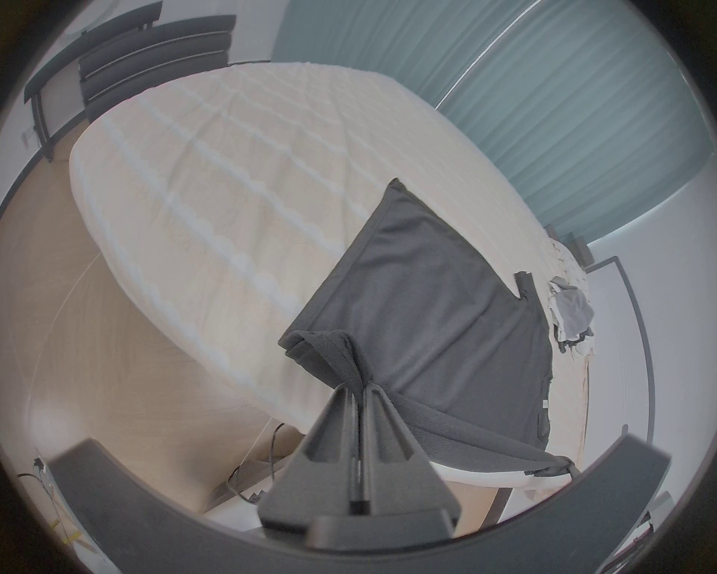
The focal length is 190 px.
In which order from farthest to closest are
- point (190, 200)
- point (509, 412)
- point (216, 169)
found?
point (509, 412) → point (216, 169) → point (190, 200)

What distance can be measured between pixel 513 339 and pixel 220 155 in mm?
552

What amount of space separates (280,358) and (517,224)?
2.918 ft

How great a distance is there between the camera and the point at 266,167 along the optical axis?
20.1 centimetres

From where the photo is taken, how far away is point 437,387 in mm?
194

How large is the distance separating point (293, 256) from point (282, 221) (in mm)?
42

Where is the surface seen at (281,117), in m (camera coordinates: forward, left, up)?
(0.251, 0.129, 0.288)

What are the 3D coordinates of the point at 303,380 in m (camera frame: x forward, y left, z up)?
(0.151, 0.046, -0.079)

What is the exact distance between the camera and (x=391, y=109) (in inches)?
18.94

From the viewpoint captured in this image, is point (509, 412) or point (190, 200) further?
point (509, 412)

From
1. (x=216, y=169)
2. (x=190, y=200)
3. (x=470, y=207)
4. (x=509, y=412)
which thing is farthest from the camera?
(x=470, y=207)

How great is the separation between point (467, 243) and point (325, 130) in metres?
0.328

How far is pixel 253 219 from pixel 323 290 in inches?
4.01

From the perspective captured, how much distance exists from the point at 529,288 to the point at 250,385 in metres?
0.596

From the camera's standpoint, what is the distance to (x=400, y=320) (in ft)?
0.667

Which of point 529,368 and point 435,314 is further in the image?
point 529,368

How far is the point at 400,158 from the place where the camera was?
35.1 centimetres

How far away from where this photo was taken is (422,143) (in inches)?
17.62

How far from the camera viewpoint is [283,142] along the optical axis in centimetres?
22.8

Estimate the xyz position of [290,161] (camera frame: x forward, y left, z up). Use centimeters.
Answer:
(22.2, 8.9, 16.6)

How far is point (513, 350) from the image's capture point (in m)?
0.296

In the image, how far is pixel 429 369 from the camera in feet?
0.647

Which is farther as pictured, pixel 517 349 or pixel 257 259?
pixel 517 349
